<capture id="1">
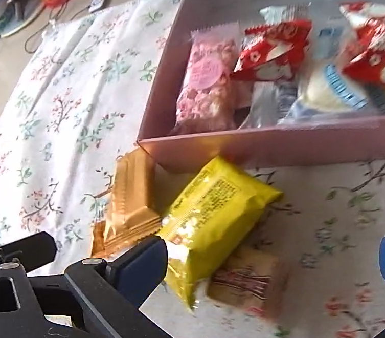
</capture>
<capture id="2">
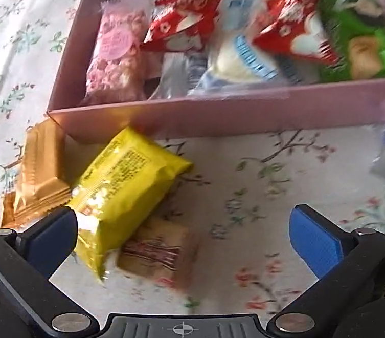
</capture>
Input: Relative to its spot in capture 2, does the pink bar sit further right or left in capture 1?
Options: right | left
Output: right
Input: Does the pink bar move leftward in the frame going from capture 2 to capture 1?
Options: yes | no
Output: no
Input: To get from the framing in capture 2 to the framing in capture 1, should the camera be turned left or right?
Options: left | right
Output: left
